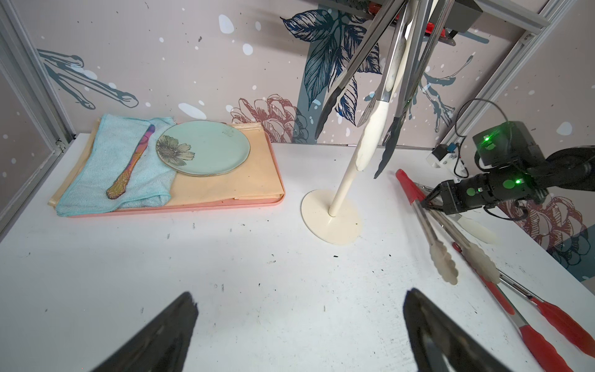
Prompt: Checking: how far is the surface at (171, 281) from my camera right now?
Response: 30.1 centimetres

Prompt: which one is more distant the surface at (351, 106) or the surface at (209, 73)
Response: The surface at (351, 106)

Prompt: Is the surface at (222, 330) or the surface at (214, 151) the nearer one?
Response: The surface at (222, 330)

